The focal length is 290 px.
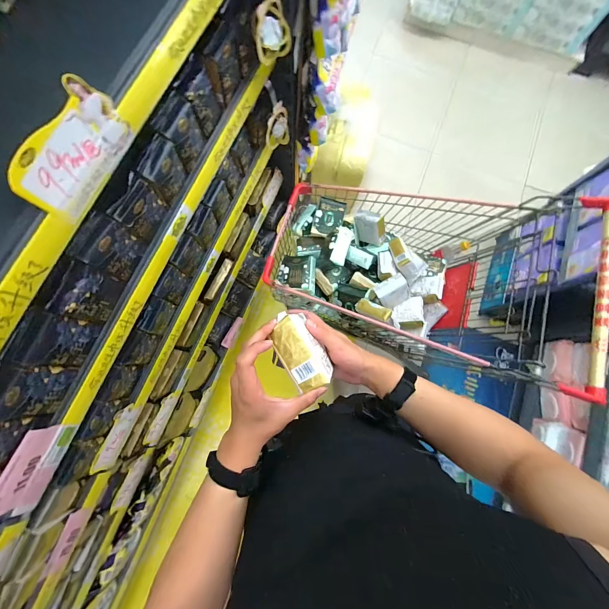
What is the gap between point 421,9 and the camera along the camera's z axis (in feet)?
5.421

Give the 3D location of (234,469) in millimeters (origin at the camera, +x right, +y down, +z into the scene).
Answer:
(-89, 209, 363)

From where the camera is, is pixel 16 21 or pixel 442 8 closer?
pixel 16 21

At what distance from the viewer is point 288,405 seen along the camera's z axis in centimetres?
37.2

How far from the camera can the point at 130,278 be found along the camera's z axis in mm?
597

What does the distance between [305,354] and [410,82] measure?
7.578 ft

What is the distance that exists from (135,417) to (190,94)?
2.615 ft

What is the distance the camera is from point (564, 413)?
45.09 inches

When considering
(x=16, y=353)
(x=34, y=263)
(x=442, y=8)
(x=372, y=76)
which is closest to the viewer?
(x=34, y=263)

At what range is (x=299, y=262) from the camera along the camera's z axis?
0.872 metres

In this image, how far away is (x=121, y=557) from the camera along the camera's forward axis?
1010 millimetres

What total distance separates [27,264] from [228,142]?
20.12 inches

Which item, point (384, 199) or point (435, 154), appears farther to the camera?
point (435, 154)

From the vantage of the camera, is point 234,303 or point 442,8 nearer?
point 234,303

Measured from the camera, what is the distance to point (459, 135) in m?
1.729

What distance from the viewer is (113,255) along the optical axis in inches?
20.95

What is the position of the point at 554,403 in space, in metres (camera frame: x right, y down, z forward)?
(1.023, 0.406, 1.178)

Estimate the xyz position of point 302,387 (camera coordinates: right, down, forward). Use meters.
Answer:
(-0.002, 0.111, 0.385)

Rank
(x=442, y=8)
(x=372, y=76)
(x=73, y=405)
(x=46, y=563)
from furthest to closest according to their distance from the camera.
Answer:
(x=372, y=76), (x=442, y=8), (x=46, y=563), (x=73, y=405)

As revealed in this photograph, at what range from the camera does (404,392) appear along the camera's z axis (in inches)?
16.46

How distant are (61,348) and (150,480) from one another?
2.484 ft

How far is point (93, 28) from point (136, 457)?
107.6 centimetres

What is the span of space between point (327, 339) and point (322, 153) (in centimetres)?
113.4
